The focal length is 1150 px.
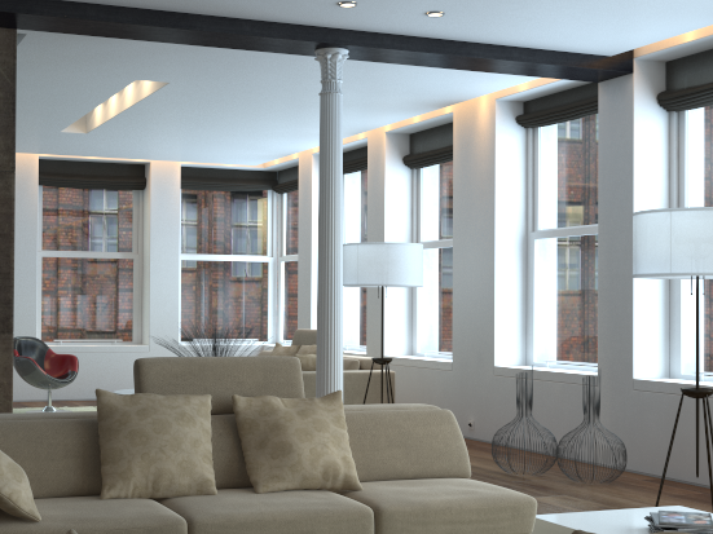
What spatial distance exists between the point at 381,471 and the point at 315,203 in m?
8.65

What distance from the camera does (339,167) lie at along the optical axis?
7.68 m

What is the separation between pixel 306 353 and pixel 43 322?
14.2ft

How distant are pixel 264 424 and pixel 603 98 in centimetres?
493

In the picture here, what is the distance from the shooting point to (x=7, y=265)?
6959 mm

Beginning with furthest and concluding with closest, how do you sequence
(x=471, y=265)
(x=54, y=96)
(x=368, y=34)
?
(x=471, y=265) → (x=54, y=96) → (x=368, y=34)

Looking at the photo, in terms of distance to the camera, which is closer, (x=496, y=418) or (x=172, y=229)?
(x=496, y=418)

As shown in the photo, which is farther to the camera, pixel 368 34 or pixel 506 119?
pixel 506 119

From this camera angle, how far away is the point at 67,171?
46.4 ft

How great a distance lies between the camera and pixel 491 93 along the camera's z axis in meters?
10.3

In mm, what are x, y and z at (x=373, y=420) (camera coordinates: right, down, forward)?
(75, 713, 5335)

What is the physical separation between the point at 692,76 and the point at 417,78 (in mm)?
2047

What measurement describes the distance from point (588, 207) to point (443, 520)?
17.5 feet

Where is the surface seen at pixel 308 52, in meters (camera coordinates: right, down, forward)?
(-0.33, -1.45, 7.77)

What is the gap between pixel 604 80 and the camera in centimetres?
888

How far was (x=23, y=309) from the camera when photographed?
13595 millimetres

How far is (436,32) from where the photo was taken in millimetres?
7716

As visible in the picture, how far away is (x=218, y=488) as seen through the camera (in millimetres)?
4873

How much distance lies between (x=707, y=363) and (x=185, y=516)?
507cm

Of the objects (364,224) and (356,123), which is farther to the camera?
(364,224)

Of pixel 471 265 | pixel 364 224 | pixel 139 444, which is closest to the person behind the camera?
pixel 139 444

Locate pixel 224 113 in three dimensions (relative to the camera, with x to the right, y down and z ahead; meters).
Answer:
(-1.24, -1.45, 10.75)

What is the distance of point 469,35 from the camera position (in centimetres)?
780
